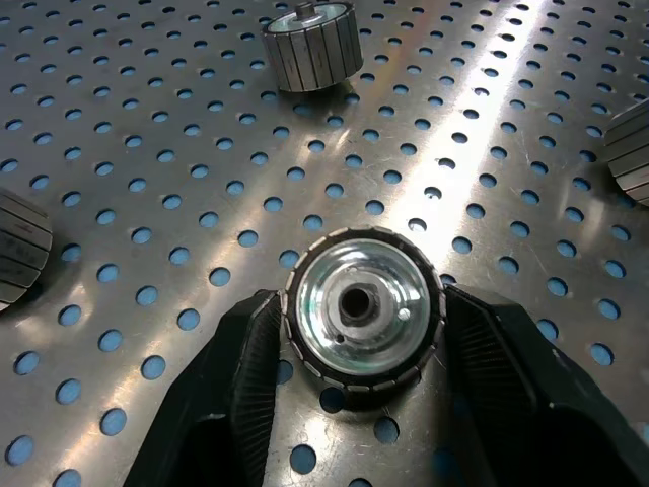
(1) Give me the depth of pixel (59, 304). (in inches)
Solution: Maybe 4.4 inches.
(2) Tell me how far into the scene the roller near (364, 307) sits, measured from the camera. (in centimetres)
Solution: It's about 10.1 centimetres away.
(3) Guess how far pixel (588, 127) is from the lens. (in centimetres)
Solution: 15.4 centimetres or so.
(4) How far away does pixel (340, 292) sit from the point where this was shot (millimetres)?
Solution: That's 103 millimetres.
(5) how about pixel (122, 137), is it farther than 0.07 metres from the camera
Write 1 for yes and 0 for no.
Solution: 1
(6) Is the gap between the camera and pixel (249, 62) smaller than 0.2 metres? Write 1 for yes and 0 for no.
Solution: 1
